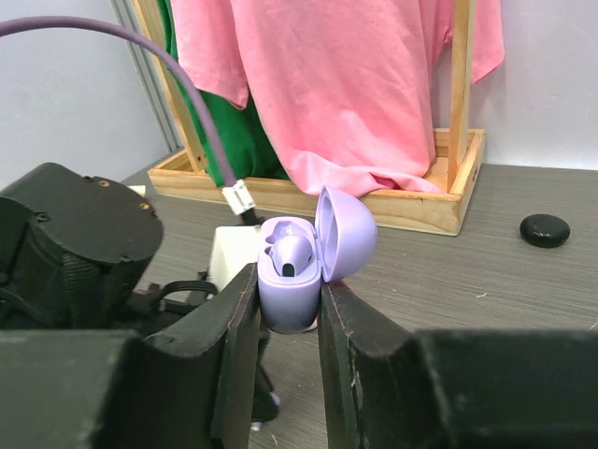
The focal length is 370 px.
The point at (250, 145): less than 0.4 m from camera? No
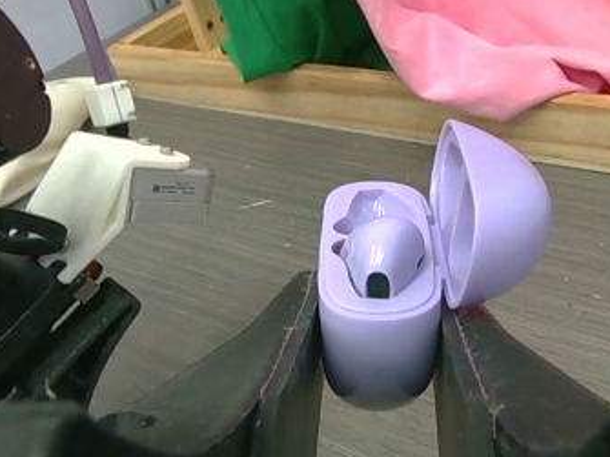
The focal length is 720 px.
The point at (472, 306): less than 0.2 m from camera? Yes
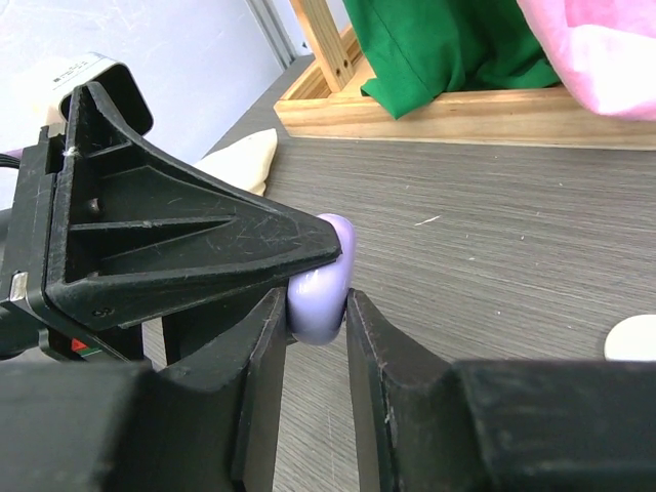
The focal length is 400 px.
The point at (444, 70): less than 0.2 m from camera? No
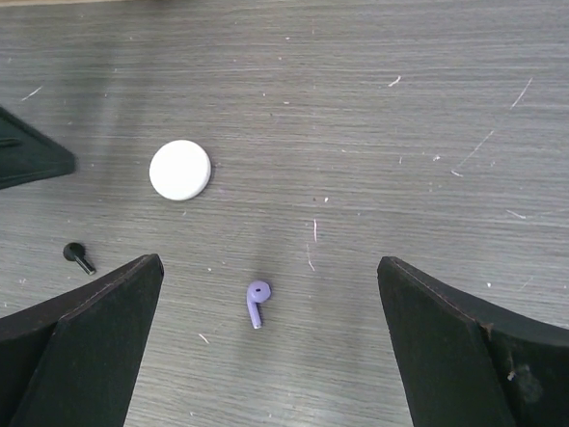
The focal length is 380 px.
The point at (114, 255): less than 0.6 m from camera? Yes
